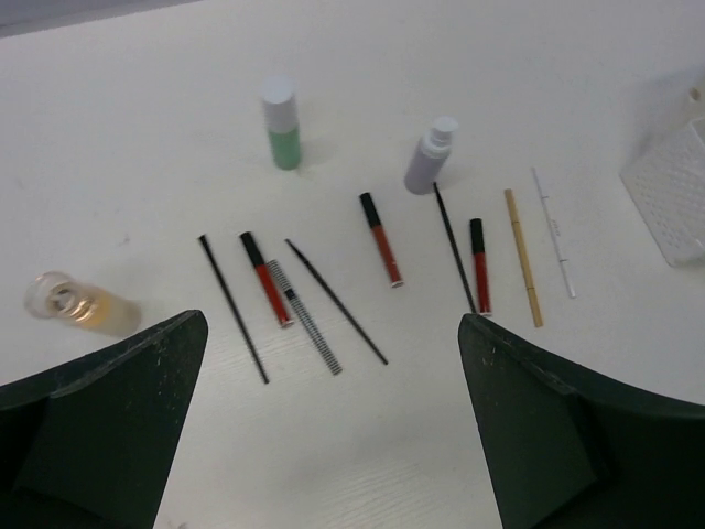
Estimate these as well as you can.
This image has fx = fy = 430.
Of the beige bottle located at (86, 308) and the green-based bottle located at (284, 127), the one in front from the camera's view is the beige bottle.
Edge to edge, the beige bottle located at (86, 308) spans 3.4 cm.
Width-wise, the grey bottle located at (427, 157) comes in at 3.0 cm.
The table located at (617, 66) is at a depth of 53.3 cm.
